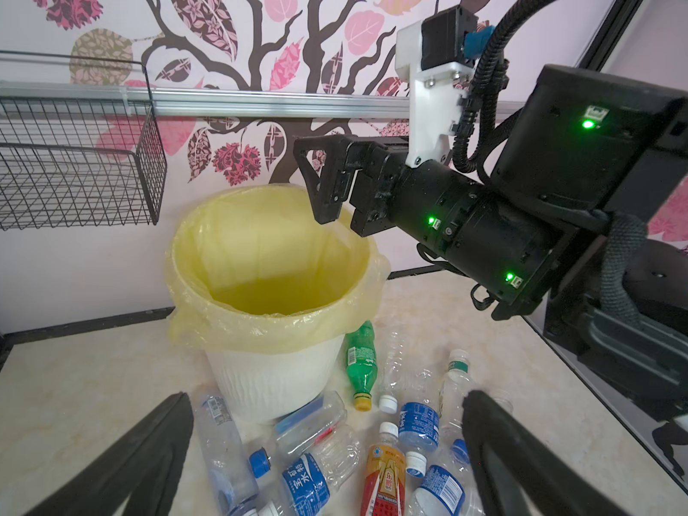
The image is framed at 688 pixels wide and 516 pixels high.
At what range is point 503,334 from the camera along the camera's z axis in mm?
738

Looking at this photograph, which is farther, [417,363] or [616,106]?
[417,363]

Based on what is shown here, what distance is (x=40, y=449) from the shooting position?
412 millimetres

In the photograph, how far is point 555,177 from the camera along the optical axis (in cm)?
14.9

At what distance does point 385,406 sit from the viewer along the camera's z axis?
1.734 feet

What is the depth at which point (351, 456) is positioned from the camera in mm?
437

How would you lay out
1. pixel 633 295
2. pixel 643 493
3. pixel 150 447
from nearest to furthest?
pixel 150 447, pixel 633 295, pixel 643 493

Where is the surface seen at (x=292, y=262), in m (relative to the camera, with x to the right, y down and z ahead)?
(-0.103, 0.006, 0.567)

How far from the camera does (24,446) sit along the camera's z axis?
0.411 m

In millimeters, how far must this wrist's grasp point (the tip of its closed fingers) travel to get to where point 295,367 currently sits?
303

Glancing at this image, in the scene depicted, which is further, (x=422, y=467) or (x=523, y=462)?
(x=422, y=467)

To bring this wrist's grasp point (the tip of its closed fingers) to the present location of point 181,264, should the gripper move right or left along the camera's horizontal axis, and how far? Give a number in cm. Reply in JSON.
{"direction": "left", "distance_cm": 19.7}

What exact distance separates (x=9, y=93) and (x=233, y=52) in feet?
0.893

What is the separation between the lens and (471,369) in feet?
2.133

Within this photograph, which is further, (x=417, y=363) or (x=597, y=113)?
(x=417, y=363)

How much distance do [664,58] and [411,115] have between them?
0.669 m

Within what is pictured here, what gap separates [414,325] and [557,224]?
0.575 metres

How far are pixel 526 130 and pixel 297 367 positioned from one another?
1.115 ft

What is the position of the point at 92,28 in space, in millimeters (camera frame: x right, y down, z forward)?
(-314, -267, 325)

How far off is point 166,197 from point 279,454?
0.450 meters

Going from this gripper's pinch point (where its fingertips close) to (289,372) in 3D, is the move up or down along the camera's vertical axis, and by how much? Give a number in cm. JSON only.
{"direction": "down", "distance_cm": 9.4}

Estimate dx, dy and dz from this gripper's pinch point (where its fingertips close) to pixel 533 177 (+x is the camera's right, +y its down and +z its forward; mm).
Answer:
(105, -86, 59)

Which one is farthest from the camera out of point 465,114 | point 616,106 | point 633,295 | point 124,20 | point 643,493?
point 643,493

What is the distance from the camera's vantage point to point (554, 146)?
144 mm

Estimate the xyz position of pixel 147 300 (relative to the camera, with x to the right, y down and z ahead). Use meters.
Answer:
(-0.433, 0.087, 0.607)

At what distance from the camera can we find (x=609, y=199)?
0.147 metres

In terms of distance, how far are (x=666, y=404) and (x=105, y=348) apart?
730 millimetres
